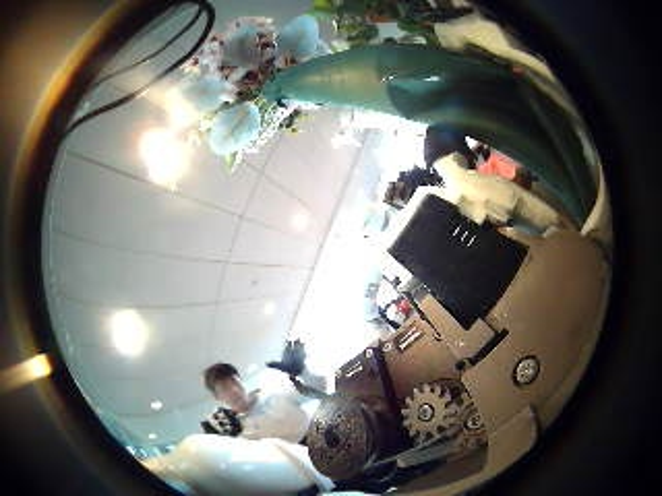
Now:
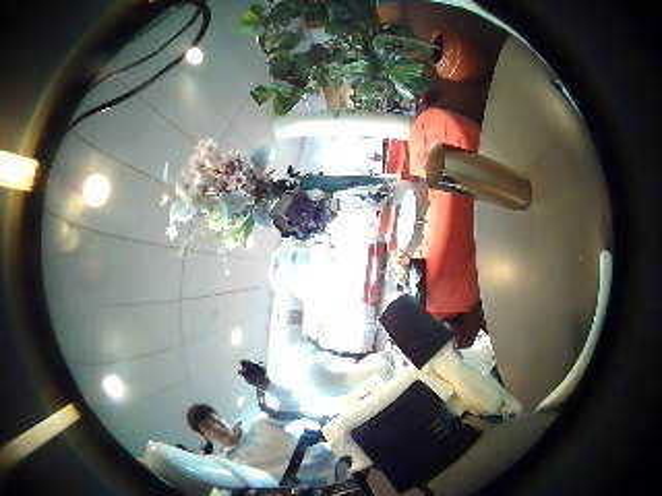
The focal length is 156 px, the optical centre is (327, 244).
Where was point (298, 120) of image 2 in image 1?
[366, 110]
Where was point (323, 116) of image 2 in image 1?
[391, 110]
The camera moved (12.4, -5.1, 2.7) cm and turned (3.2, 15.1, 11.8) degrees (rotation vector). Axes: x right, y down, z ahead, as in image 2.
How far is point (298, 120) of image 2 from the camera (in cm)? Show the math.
Same point in image 1: (366, 110)
Lens distortion: too large to triangulate
Depth ≈ 260.3 cm
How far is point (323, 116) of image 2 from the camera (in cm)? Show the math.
Same point in image 1: (391, 110)
Lens distortion: too large to triangulate
Depth ≈ 245.1 cm
